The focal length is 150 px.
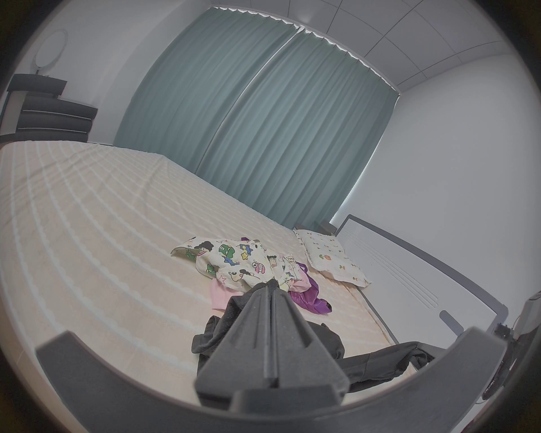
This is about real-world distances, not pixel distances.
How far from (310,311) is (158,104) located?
2563mm

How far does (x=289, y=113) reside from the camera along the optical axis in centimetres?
142.0

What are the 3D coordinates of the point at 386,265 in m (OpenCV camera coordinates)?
(0.732, 0.303, 0.733)

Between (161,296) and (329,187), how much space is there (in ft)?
5.824

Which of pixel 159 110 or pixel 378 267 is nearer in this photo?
pixel 378 267

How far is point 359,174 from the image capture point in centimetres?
158.7

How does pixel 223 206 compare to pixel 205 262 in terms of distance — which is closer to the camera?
pixel 205 262

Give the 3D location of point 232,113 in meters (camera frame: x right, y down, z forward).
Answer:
(-0.418, -1.161, 1.415)

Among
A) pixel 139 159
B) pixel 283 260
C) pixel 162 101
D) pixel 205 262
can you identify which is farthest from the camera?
pixel 162 101

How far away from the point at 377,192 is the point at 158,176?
5.674 ft

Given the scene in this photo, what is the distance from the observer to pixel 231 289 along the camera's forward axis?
12.89 inches

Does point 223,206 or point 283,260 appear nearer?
point 283,260

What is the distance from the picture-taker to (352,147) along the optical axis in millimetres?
1506

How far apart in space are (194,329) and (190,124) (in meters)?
1.955

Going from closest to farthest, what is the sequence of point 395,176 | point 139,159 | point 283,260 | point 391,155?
point 283,260
point 139,159
point 395,176
point 391,155

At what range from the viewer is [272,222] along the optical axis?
129.7 centimetres

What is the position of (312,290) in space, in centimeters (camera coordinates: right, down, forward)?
(16.1, 27.6, 50.0)

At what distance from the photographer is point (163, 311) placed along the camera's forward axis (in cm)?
21.2

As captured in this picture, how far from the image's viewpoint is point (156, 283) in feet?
0.822

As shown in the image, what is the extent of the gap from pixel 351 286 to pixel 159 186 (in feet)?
4.193

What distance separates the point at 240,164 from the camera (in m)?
1.570

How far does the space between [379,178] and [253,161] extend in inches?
52.71

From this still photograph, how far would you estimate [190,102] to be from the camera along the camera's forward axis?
4.433 feet
